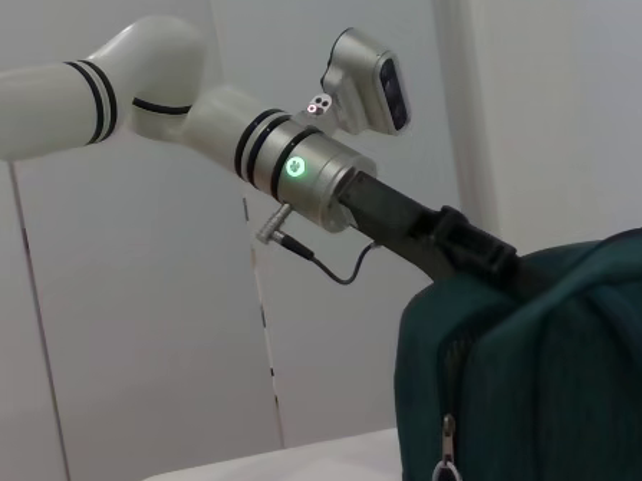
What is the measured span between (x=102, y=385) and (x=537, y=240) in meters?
0.862

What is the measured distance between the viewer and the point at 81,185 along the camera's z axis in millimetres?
1597

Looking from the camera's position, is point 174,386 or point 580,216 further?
point 174,386

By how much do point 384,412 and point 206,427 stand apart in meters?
0.342

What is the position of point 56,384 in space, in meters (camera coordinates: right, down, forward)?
(-0.491, 0.266, 1.641)

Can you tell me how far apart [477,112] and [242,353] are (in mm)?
633

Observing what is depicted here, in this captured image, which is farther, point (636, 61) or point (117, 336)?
point (117, 336)

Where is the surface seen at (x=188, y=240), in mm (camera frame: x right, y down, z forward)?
(-247, 0, 1629)

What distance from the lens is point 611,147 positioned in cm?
99.4

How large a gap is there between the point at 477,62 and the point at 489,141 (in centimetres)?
13.3

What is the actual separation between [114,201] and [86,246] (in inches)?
3.79

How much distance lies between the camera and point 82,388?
5.409ft

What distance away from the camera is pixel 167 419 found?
168.0cm

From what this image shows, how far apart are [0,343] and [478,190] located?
3.001 ft

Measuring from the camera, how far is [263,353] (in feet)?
5.491

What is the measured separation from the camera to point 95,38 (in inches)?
61.66

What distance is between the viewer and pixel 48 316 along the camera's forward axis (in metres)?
1.619

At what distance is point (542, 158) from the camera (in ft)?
3.974

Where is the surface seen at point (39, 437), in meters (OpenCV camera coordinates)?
(-0.523, 0.365, 1.651)

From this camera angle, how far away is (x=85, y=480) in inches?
66.14
